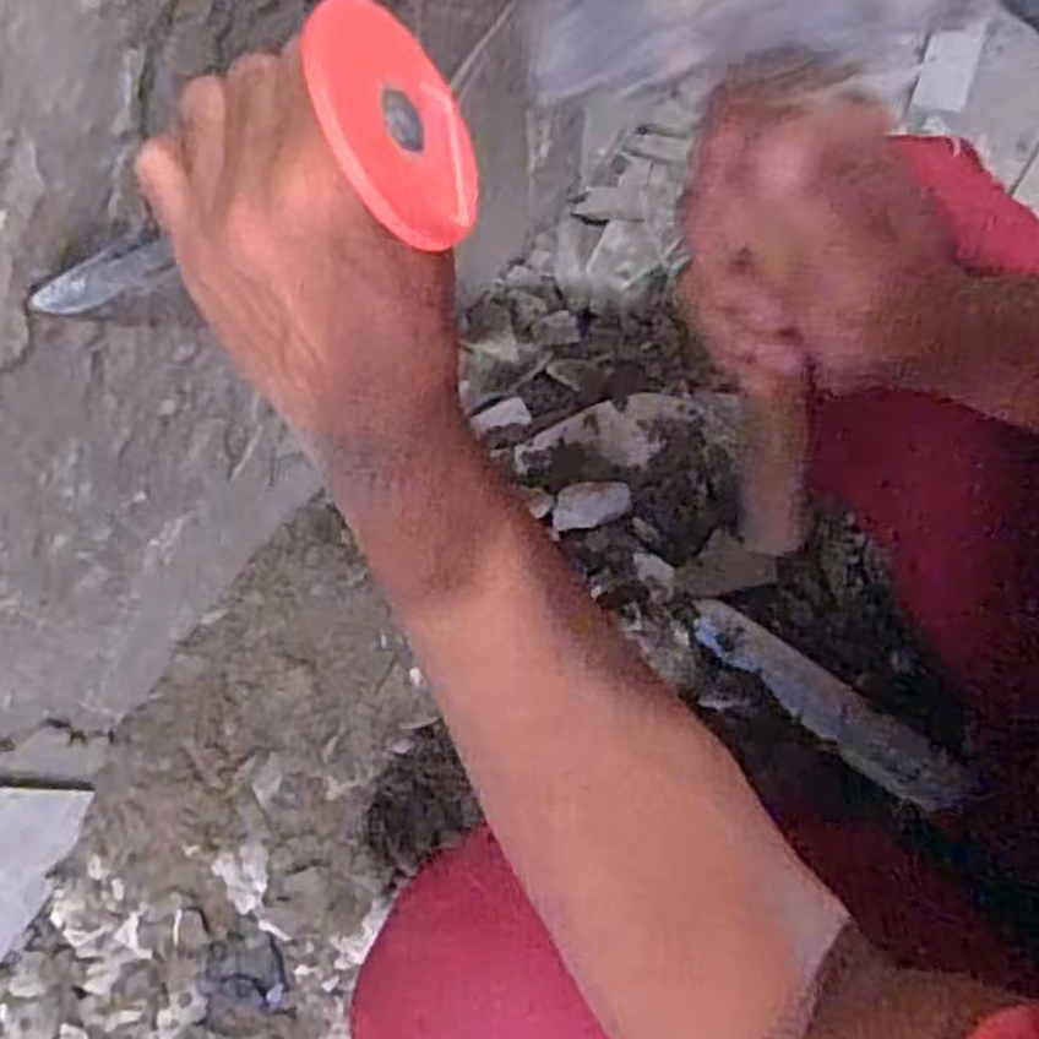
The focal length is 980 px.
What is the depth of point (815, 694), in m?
0.707
